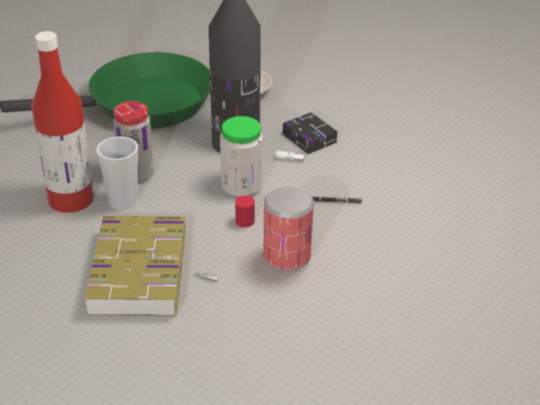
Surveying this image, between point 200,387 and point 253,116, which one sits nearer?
point 200,387

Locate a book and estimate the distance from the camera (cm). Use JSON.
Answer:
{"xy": [137, 267], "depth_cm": 130.2}

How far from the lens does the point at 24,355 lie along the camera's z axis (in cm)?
120.6

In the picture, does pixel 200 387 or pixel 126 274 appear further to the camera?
pixel 126 274

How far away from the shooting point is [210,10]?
80.84 inches

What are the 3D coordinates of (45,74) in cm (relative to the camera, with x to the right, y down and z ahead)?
(-33.4, -19.1, 132.1)

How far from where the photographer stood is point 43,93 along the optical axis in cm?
133.2

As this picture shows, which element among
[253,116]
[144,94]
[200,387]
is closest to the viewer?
[200,387]

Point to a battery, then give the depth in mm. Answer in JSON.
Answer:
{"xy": [289, 156], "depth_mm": 1571}

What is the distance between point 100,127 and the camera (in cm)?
165.5

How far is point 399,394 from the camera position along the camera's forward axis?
1.162m

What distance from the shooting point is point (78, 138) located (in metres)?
1.385

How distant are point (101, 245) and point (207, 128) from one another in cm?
40.2

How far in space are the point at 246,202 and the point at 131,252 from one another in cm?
20.7

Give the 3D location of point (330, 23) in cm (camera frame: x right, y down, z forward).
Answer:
(13.7, -40.7, 201.1)

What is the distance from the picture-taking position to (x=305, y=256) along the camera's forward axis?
4.410 ft

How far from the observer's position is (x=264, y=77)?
5.828ft

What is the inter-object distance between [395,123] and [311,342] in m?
0.593

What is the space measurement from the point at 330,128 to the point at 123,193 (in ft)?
1.341
